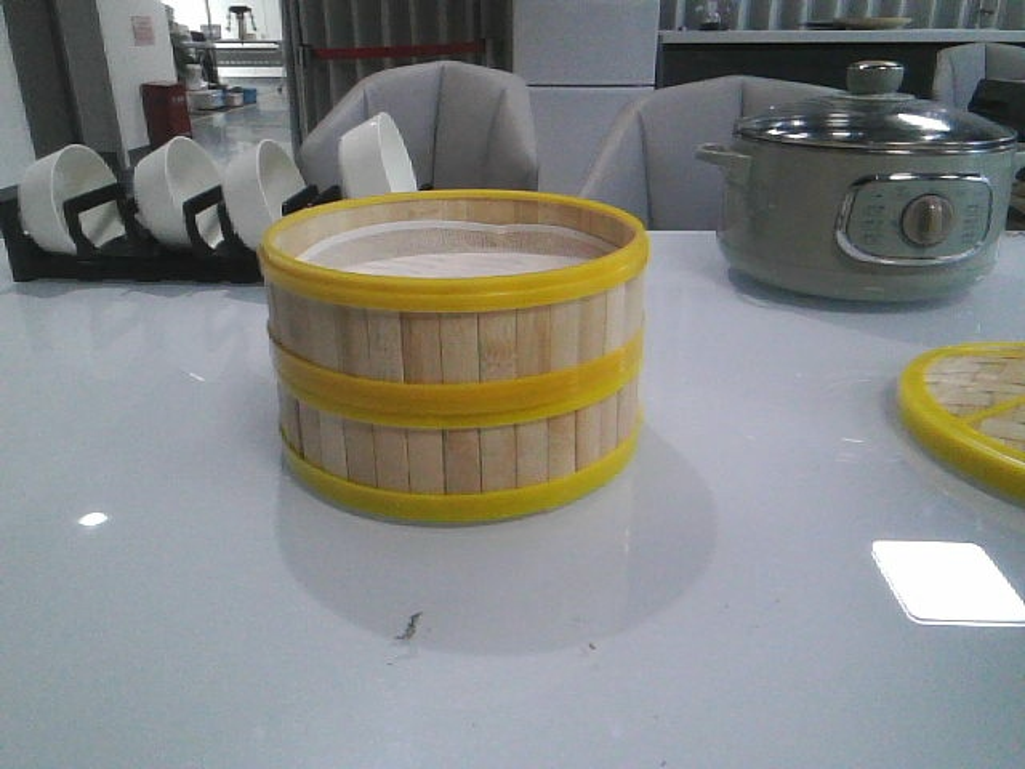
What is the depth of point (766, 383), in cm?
56.2
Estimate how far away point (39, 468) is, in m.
0.46
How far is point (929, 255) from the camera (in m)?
0.64
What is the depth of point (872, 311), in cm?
68.6
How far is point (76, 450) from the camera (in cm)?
47.7
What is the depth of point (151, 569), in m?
0.37
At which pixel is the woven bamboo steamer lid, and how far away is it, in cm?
(963, 406), 46.8 cm
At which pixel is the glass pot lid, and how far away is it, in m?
(875, 109), 0.697 m
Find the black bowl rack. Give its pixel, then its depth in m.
(106, 239), 0.847 m
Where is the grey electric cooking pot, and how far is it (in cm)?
(806, 223), 66.5 cm
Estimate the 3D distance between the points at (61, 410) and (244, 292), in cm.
26.0
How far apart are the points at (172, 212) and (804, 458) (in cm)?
61.0
